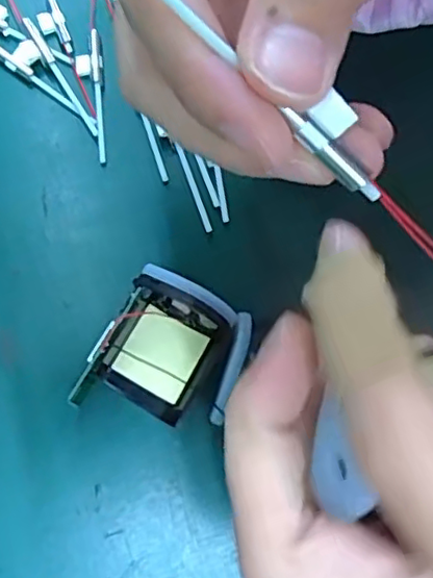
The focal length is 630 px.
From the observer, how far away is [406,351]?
0.109 m

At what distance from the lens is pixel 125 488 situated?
212mm

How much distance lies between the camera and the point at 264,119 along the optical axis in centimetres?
10.9

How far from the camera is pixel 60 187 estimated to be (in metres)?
0.236

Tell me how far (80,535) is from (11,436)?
38mm

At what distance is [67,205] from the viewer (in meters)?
0.235

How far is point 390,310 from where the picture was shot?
11.3cm

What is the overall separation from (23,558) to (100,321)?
7.7 centimetres

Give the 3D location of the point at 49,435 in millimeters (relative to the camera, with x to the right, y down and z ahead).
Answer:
(-56, 47, 215)

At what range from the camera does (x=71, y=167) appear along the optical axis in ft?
0.778

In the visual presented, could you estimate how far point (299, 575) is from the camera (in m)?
0.123

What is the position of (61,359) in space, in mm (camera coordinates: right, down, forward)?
(-54, 23, 222)

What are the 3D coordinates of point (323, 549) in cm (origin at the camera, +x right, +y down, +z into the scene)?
(1.8, 4.6, 12.4)

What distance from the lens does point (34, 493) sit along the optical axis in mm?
212

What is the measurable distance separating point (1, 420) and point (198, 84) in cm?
14.8

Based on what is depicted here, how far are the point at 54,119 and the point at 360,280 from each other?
167mm
